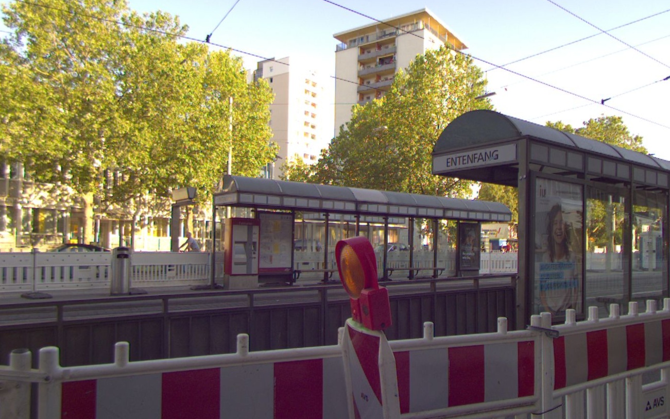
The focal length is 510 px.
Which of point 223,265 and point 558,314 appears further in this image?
point 223,265

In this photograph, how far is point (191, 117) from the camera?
1464 inches

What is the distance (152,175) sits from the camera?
33871 millimetres

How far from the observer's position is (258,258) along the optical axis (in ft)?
50.3

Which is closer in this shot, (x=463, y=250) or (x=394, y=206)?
(x=394, y=206)

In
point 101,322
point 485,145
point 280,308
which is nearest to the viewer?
point 485,145

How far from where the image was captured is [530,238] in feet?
21.0

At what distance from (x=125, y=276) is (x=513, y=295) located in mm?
10670

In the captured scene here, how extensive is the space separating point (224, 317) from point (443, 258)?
13.0 meters

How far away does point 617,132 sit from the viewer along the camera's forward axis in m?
70.4

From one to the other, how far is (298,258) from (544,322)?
10.8 m

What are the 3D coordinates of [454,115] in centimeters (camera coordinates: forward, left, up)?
(726, -172, 128)

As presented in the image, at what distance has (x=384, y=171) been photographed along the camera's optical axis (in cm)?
4904

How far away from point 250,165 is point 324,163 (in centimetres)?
1660

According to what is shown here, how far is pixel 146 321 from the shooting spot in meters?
8.96

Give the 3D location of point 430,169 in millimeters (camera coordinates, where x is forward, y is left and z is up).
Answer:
(7628, -1437, 573)

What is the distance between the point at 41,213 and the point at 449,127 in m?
40.5

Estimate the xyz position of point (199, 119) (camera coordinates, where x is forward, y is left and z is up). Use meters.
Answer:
(33.55, 8.83, 5.62)

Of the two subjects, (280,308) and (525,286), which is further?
(280,308)

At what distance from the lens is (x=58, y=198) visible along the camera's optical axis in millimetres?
40203

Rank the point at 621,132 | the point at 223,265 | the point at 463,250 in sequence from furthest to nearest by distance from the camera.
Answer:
1. the point at 621,132
2. the point at 463,250
3. the point at 223,265

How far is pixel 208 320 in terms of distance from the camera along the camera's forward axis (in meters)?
9.22

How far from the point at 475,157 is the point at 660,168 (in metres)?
4.13
